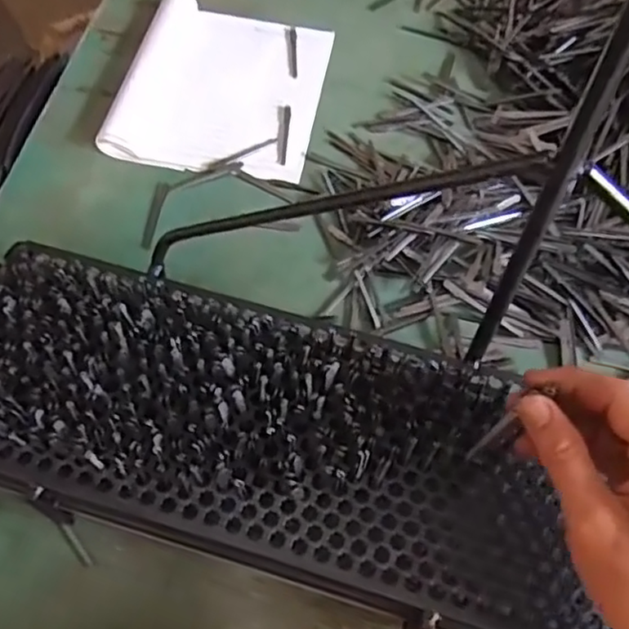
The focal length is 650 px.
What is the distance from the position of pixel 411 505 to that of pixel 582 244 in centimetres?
27.0

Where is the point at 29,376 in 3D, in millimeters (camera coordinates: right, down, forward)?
(-156, 34, 356)

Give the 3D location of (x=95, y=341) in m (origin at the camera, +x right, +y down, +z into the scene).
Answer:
(-0.124, 0.015, 0.367)

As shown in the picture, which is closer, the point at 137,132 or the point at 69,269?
the point at 69,269

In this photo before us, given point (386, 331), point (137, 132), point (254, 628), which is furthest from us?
point (137, 132)

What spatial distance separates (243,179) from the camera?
0.544m

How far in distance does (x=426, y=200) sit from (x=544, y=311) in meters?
0.124

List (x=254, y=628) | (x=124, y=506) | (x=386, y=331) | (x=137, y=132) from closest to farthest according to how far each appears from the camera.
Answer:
(x=124, y=506)
(x=254, y=628)
(x=386, y=331)
(x=137, y=132)

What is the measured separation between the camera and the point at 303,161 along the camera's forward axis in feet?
1.829

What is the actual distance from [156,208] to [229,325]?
192 millimetres

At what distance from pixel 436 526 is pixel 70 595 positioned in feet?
0.695

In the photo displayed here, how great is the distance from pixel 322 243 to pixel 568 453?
277mm

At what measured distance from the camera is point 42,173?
53.9cm

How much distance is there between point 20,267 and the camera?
0.399 meters

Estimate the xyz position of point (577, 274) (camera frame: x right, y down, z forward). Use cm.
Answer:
(19.9, -3.1, 49.0)

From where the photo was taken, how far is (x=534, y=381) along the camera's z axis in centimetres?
30.5

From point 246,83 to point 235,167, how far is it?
96 mm

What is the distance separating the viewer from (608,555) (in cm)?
26.0

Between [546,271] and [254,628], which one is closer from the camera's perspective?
[254,628]

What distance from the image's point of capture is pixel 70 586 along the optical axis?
374 mm

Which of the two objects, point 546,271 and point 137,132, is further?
point 137,132

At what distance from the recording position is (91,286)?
392mm

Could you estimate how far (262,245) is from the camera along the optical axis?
0.502 metres
